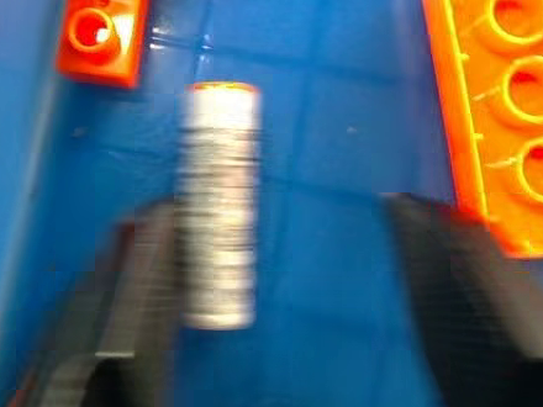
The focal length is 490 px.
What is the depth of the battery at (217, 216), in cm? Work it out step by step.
True span ≈ 5.4 cm
Endpoints: (215, 329), (221, 83)
Span in the image = √((221 - 215)² + (329 - 83)²) = 246 px
Distance = focal length × true span / span in the image = 490 × 5.4 / 246 = 10.8 cm
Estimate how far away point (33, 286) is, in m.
0.118
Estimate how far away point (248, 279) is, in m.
0.112
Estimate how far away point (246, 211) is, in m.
0.110
